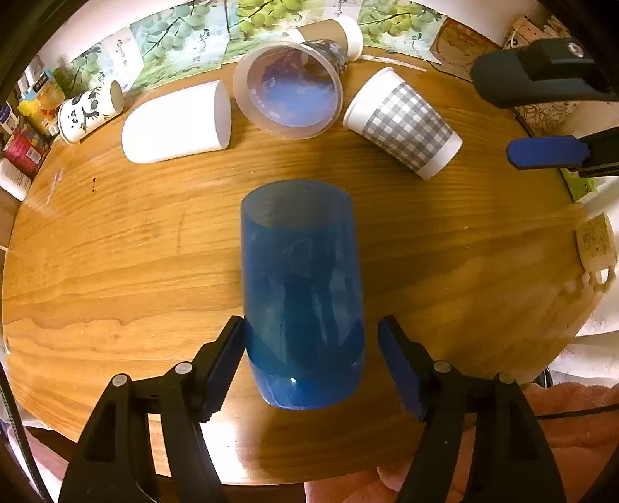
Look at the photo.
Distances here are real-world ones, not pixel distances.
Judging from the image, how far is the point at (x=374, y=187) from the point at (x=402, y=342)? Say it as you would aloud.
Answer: thirteen centimetres
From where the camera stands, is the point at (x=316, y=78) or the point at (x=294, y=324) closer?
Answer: the point at (x=294, y=324)
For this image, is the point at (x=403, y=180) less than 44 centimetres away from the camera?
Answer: yes
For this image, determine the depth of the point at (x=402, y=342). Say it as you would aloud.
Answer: nine centimetres
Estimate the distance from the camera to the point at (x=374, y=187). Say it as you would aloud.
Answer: eighteen centimetres
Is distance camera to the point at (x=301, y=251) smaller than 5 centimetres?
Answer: no
